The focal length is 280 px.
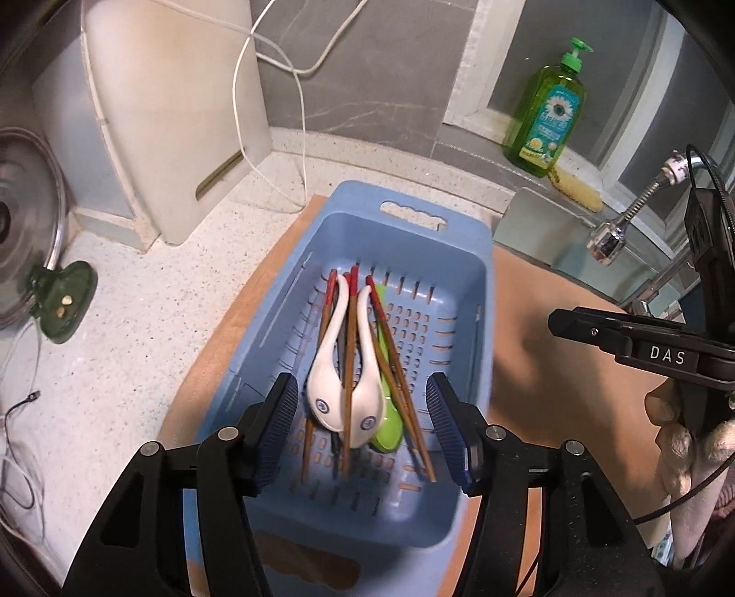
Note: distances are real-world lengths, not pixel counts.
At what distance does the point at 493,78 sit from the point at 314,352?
555 mm

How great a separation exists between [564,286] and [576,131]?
1.201 feet

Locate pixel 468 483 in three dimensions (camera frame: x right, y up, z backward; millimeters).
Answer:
(29, -49, -62)

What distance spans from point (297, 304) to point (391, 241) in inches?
4.51

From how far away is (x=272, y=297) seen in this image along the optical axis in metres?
0.211

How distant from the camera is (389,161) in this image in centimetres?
44.4

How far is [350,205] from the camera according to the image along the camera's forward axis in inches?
11.10

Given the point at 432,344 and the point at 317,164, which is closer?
the point at 432,344

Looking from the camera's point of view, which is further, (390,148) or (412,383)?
(390,148)

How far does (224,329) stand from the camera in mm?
268

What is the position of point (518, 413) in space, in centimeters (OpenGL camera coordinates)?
(15.3, -10.8, -23.4)

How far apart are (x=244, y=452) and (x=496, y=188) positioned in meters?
0.505

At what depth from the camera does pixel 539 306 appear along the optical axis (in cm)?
31.3

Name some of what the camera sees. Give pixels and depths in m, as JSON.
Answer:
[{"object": "chopsticks", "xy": [351, 348], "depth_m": 0.252}, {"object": "blue basket", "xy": [477, 294], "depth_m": 0.260}]

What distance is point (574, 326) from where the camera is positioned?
14.2 cm

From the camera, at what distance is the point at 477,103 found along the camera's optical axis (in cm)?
41.1

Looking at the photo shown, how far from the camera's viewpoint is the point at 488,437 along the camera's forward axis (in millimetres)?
70

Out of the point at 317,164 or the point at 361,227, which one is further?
the point at 317,164
